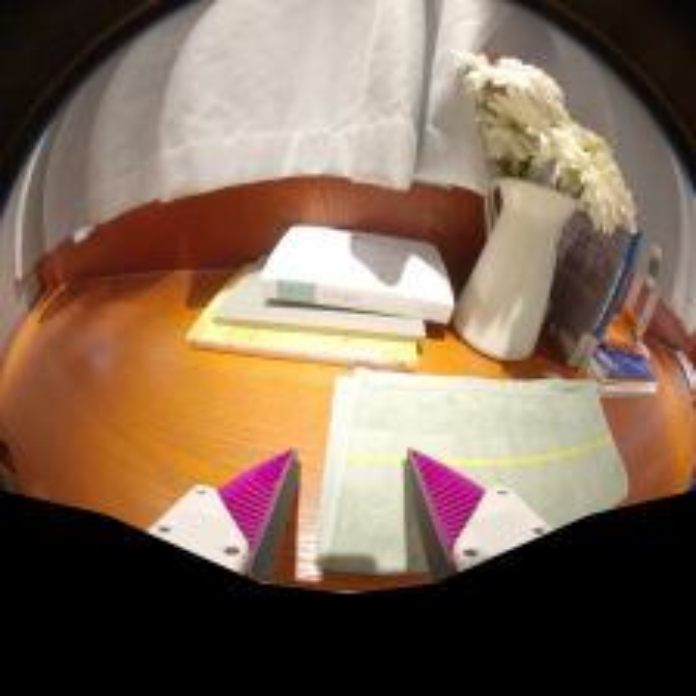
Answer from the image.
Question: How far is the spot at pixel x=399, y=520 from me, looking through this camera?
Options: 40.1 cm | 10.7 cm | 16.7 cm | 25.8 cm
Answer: 16.7 cm

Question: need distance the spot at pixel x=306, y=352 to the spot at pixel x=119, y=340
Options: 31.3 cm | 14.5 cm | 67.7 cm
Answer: 31.3 cm

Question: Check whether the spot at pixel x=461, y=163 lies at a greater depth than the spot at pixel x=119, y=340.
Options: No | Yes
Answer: No

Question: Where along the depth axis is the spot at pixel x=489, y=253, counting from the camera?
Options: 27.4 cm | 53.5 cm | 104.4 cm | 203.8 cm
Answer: 27.4 cm

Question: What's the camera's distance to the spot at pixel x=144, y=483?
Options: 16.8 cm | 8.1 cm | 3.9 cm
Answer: 16.8 cm

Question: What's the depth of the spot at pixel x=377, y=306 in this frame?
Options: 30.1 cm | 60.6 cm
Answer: 30.1 cm

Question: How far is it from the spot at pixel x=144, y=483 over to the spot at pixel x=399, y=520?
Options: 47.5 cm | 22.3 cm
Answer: 22.3 cm

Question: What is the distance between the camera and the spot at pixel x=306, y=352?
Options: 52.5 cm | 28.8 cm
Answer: 28.8 cm

